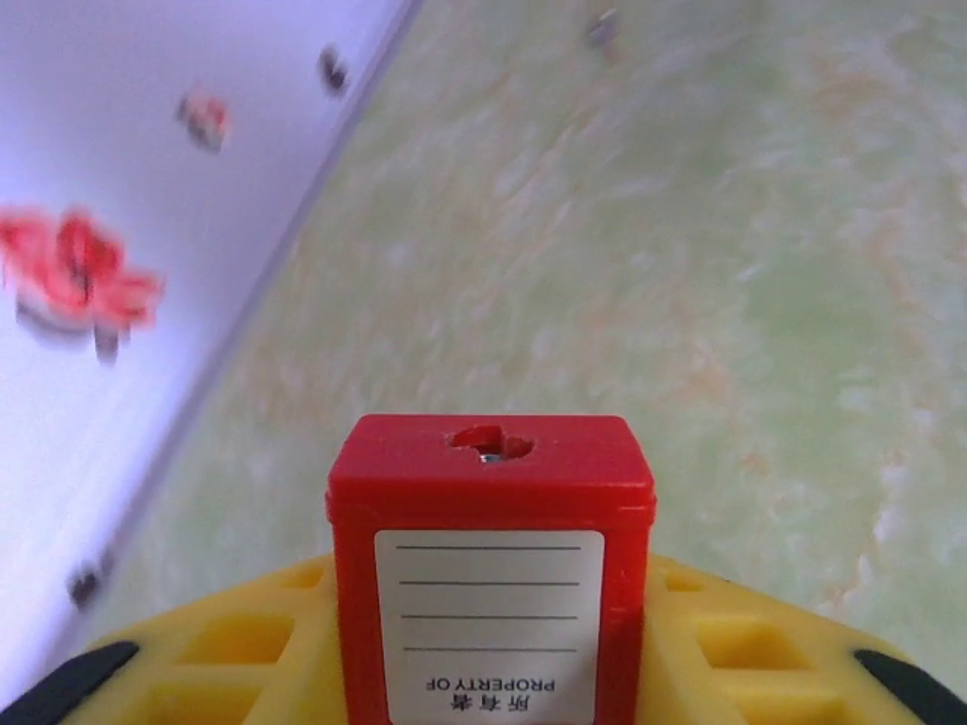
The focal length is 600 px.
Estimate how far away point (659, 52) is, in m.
0.431
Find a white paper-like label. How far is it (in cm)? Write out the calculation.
Position in the image: (488, 612)
Opposite edges: (383, 627), (599, 627)
Apparent size = 599 − 383 = 216 px
Actual size ≈ 2.7 cm
Depth = focal length × actual size ÷ apparent size = 600 × 2.7 ÷ 216 = 7.5 cm
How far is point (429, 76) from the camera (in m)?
0.534
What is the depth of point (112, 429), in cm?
44.8
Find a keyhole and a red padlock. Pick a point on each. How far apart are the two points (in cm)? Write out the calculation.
Keyhole: pixel (494, 446), depth ≈ 8.0 cm
Red padlock: pixel (491, 532), depth ≈ 6.9 cm
Offset across the image ≈ 0.8 cm
Depth offset = 8.0 − 6.9 = 1.1 cm
Distance = √(offset across the image² + depth offset²) = √(0.8² + 1.1²) = 1.4 cm
